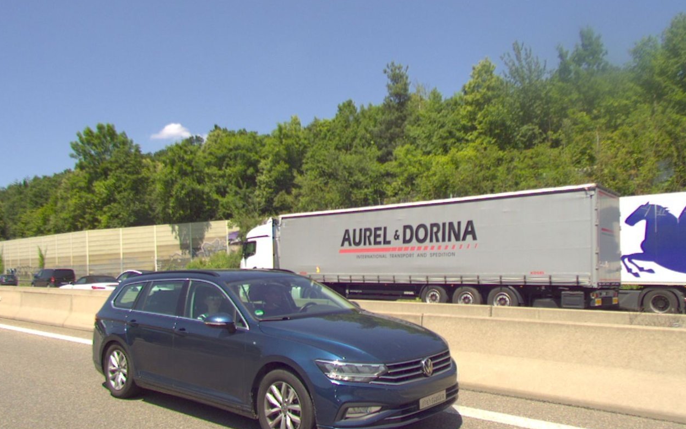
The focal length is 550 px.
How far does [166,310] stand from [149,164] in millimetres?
75725

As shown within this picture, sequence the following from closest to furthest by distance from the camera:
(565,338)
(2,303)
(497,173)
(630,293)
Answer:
(565,338), (630,293), (2,303), (497,173)

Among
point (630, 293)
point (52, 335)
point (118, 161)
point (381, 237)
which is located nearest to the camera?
point (52, 335)

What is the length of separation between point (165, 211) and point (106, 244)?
25.3ft

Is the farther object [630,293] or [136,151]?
[136,151]

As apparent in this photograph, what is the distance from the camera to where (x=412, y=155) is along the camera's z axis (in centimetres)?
4521

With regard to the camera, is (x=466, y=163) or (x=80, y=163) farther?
(x=80, y=163)

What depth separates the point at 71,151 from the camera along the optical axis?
6536cm

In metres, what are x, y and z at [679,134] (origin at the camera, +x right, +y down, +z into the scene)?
(20.20, -4.62, 33.64)

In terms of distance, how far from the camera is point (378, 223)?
21.2 m

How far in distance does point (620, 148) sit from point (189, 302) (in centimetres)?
3501

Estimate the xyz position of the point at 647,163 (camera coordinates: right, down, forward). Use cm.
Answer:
(1858, -298, 3404)

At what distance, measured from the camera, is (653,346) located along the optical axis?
524 cm

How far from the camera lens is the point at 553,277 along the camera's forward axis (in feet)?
54.7

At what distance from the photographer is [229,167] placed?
61557mm

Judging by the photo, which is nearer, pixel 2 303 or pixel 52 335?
pixel 52 335

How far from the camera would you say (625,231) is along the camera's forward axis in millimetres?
15523

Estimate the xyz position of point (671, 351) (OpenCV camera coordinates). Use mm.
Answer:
(3093, 1259, 5123)

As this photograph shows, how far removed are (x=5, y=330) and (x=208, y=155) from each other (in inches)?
2017

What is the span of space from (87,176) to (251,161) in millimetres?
24581

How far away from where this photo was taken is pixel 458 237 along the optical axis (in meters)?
18.9

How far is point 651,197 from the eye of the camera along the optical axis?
598 inches

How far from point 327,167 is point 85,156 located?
35.2m
